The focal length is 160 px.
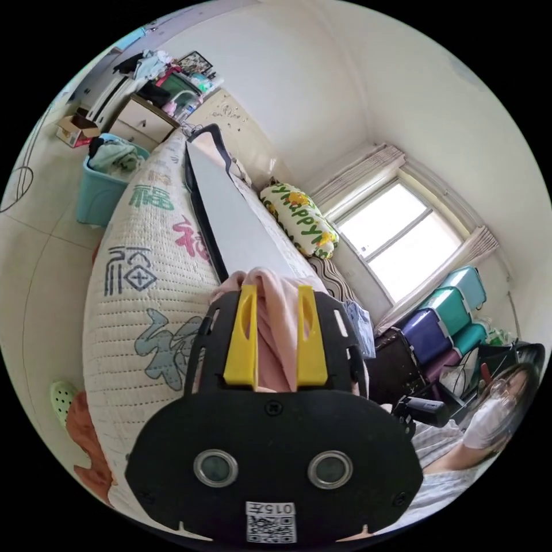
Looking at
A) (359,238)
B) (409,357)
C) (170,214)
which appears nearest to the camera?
(170,214)

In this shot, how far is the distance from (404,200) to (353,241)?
3.572 feet

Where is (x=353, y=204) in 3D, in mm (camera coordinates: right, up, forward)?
(1120, 1133, 2107)

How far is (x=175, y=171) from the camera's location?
0.366 m

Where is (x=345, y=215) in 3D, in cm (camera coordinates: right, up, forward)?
(100.9, 97.8, 220.0)

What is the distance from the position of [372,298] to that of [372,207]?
138.5 cm

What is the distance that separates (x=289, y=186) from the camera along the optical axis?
1699mm

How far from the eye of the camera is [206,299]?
0.651ft

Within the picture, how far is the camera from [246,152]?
1.569 meters

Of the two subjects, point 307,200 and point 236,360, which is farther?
point 307,200

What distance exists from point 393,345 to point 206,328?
1400 mm

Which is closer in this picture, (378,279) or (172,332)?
(172,332)

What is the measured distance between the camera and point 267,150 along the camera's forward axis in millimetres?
1659

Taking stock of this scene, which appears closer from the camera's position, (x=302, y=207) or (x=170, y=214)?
(x=170, y=214)

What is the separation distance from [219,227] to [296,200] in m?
1.530

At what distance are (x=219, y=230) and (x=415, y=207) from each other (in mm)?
2721

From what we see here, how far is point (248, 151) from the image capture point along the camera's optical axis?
156.6cm

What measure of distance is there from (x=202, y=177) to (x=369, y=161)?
2.602 m

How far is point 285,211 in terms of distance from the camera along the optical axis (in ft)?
5.362

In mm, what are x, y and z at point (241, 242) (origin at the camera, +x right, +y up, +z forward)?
(-90, 94, 383)

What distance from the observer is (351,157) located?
2.000 m

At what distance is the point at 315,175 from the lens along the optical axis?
2.265 metres

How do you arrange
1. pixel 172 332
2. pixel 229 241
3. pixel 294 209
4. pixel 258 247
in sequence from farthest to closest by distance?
pixel 294 209, pixel 258 247, pixel 229 241, pixel 172 332
